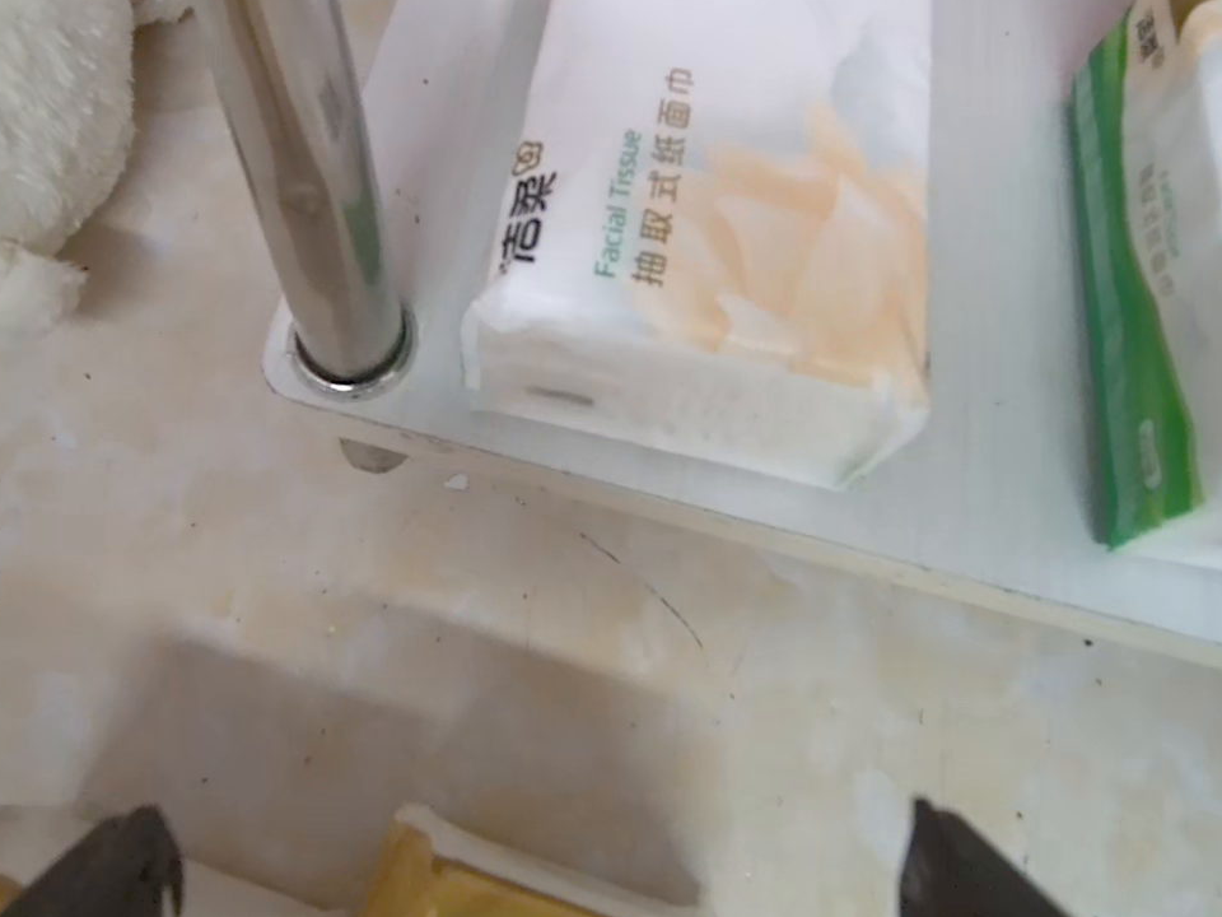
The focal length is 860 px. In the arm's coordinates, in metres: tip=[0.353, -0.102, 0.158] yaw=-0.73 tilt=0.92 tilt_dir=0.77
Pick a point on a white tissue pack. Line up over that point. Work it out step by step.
White tissue pack: pixel (702, 305)
Where the gripper would land: (485, 838)
Gap right in the picture ≈ 0.036 m
Gap up in the picture ≈ 0.082 m
Picture right, in the arm's axes = (cos(yaw), sin(yaw)) = (cos(-0.73), sin(-0.73)) = (0.745, -0.667)
Picture up, in the arm's axes = (-sin(yaw), cos(yaw)) = (0.667, 0.745)
Move = gap right × picture right + gap up × picture up = 0.036 × (0.745, -0.667) + 0.082 × (0.667, 0.745) = (0.082, 0.037) m
New position = tip + move = (0.353, -0.102) + (0.082, 0.037) = (0.435, -0.065) m
Distance to move = √(0.082² + 0.037²) = 0.090 m
Lined up already (within 0.02 m)? 0.090 ≥ 0.02, so no
